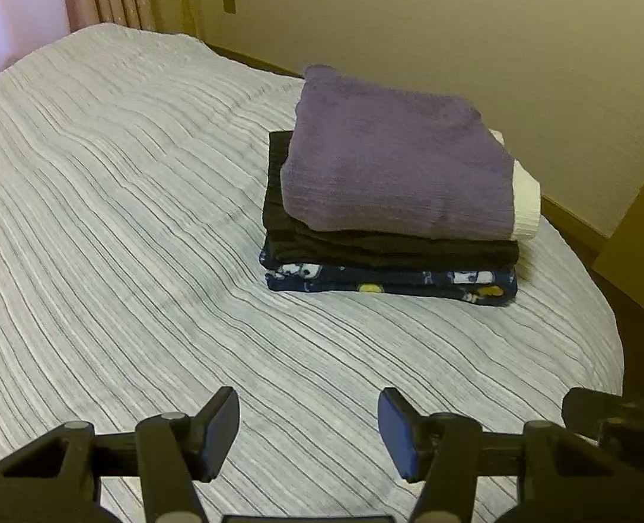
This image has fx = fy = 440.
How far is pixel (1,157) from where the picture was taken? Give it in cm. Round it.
74 centimetres.
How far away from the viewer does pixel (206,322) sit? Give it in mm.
528 millimetres.
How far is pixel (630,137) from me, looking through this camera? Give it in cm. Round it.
109 centimetres.
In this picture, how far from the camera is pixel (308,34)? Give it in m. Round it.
1.64 metres.
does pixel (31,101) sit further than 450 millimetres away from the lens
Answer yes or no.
Yes.
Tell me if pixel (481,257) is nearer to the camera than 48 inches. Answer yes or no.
Yes.
